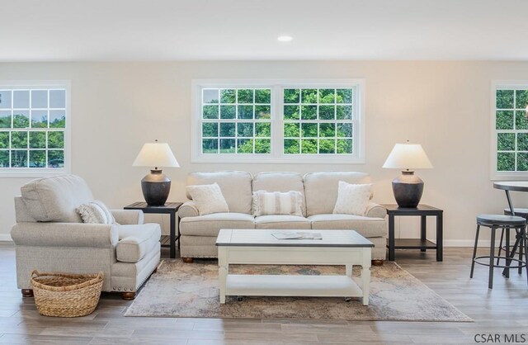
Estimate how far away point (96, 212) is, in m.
3.673
